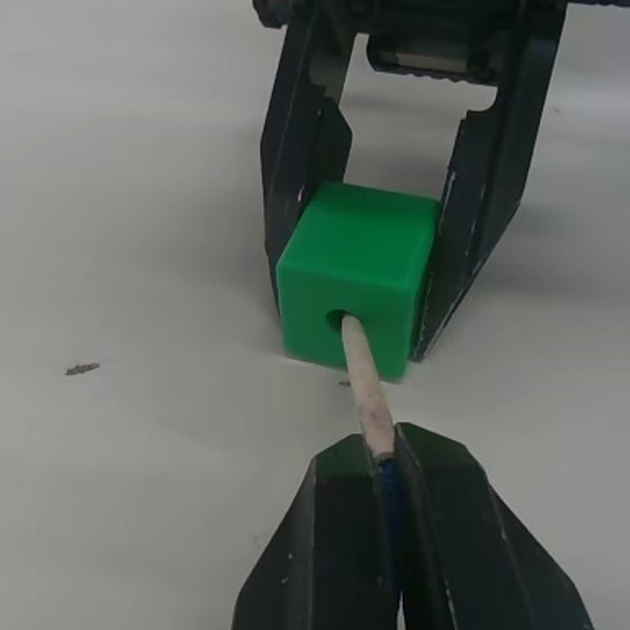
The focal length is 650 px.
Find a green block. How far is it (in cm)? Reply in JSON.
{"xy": [354, 292], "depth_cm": 13.1}
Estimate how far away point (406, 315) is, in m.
0.132
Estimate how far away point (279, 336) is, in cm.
16.0
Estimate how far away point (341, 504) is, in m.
0.072
